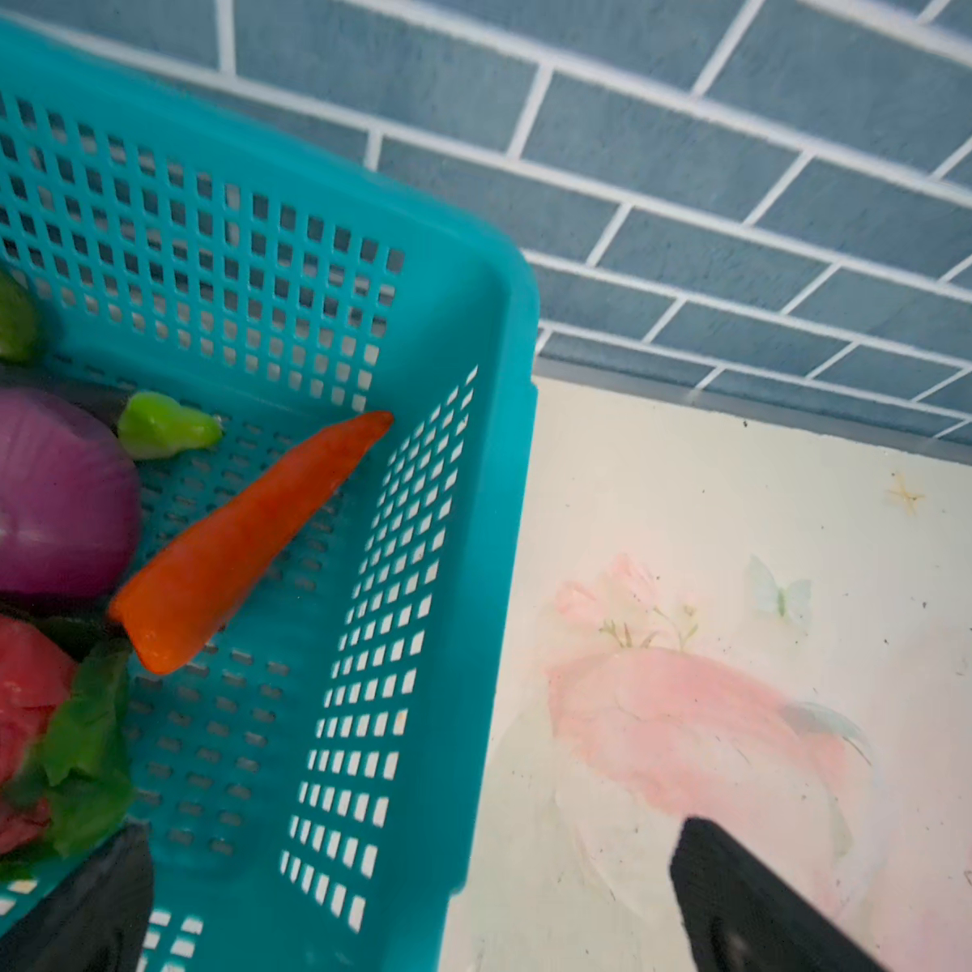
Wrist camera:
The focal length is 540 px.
<question>Would the orange carrot need to be nudged right or left to be horizontally centred in the image?</question>
<answer>Right</answer>
<question>To widen the gripper's gap from the purple onion, is a move to the left or to the right needed?</question>
<answer>Right</answer>
<question>If you start at the orange carrot and move toward the teal basket at [246, 278] in the picture, do you go down or up?</question>
<answer>Up</answer>
<question>Compared to the purple onion, does the teal basket at [246, 278] lie to the left or the right in this wrist-camera image?</question>
<answer>Right</answer>
<question>Would the fingertips stop short of the purple onion with the gripper advancing 6 cm? Yes or no?</question>
<answer>Yes</answer>
